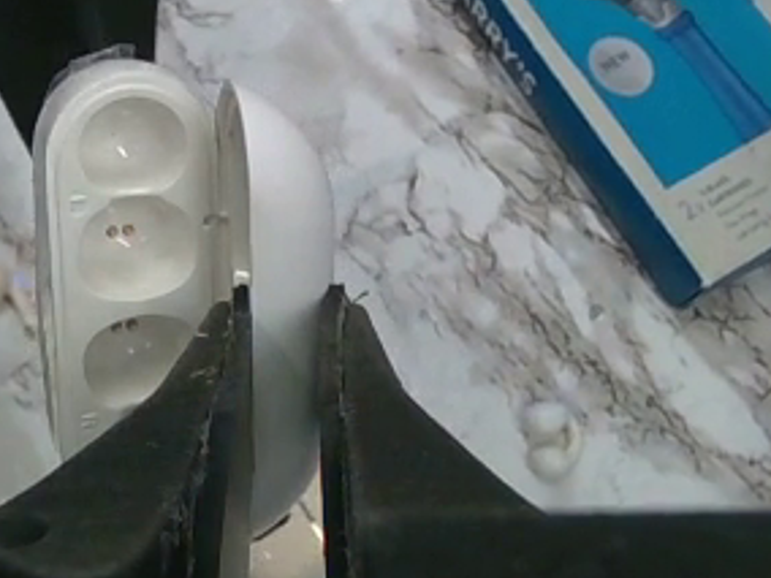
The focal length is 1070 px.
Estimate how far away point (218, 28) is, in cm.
46.8
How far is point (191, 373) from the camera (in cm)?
11.5
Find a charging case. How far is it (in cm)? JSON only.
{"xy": [175, 204], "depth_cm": 15.1}
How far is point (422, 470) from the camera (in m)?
0.087
